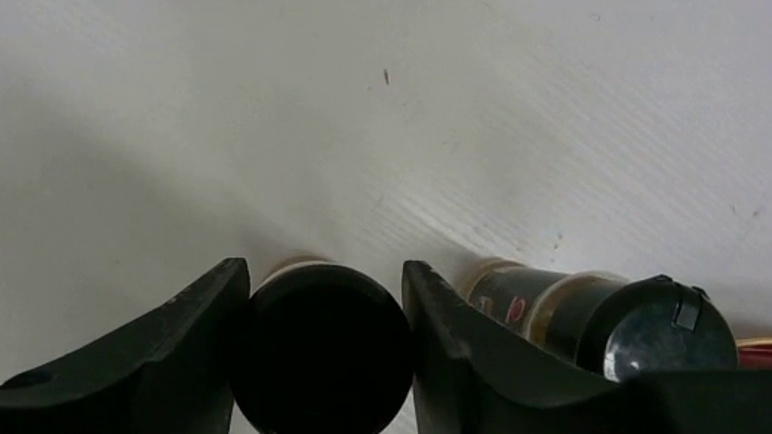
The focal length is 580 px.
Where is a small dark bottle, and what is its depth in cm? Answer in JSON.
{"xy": [322, 345], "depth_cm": 12.3}
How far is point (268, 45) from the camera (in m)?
0.230
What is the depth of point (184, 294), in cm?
11.8
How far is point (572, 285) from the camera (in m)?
0.160
